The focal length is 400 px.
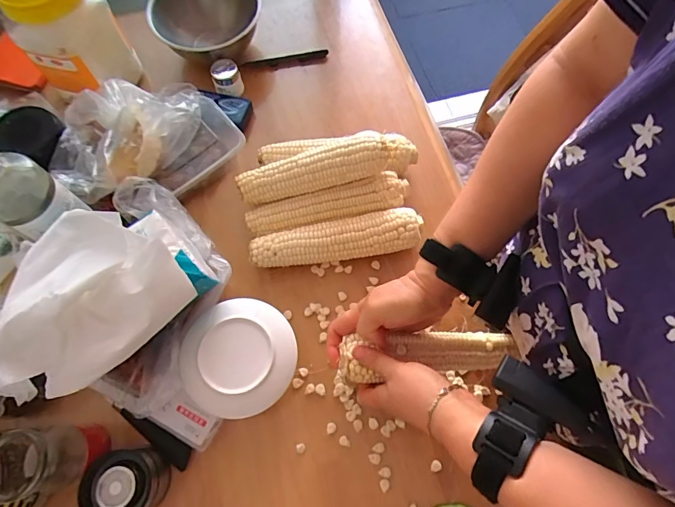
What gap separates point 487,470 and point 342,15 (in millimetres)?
707

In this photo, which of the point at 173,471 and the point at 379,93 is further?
the point at 379,93

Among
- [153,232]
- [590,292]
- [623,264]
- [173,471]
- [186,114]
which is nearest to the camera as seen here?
[623,264]

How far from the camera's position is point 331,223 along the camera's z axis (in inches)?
19.71

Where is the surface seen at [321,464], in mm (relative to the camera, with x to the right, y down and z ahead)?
(-18, 233, 446)

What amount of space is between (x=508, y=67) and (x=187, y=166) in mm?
645

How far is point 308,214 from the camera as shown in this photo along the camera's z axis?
1.678 ft

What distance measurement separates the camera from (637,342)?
21.9 cm

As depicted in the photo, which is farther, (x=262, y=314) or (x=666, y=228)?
(x=262, y=314)

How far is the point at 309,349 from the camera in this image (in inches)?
19.24

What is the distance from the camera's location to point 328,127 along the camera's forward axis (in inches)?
23.86

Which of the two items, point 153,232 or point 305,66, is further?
point 305,66

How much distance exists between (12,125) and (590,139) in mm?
580

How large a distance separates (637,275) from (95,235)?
39.7 cm

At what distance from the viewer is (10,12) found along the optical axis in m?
0.479

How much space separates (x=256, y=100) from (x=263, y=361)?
42.7cm

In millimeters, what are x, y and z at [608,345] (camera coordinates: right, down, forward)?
(160, 55, 238)

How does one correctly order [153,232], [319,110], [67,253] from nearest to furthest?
[67,253] → [153,232] → [319,110]

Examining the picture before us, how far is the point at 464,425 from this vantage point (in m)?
0.306

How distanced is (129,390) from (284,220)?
0.256m

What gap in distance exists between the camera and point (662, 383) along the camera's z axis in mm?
204

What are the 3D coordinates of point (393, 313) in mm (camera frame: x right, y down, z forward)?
(52, 55, 369)

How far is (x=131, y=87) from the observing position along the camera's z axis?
0.569 m
